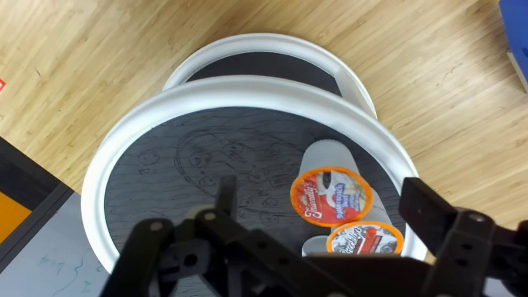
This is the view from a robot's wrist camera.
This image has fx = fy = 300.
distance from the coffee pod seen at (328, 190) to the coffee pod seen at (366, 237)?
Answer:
45 millimetres.
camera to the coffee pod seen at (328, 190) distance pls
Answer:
179 millimetres.
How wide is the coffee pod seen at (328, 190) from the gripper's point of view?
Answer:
45 millimetres.
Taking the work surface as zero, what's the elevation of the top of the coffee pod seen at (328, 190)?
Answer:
224 millimetres.
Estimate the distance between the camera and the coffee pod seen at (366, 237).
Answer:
195 millimetres.
